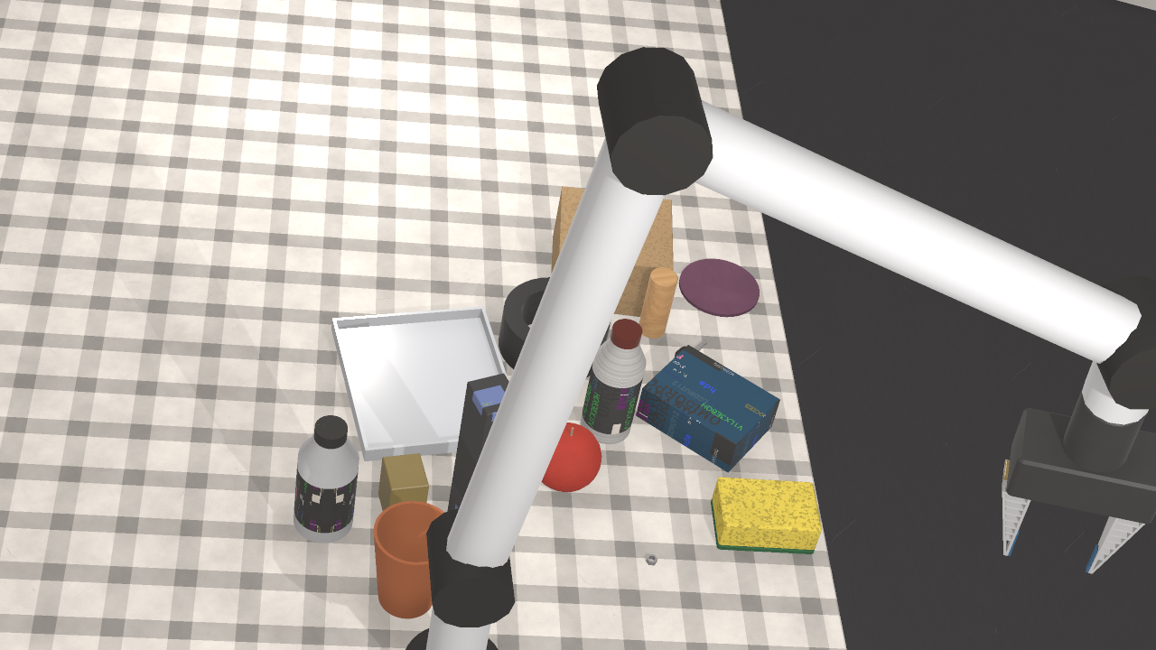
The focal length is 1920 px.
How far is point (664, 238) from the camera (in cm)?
208.5
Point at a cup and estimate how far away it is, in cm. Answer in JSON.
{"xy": [407, 544], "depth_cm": 177.1}
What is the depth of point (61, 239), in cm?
205.4
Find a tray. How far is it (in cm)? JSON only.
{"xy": [413, 376], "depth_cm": 198.1}
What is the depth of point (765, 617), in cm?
182.5
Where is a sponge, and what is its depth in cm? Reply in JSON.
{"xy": [765, 515], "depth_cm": 186.7}
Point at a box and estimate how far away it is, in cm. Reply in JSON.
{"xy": [707, 408], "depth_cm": 195.4}
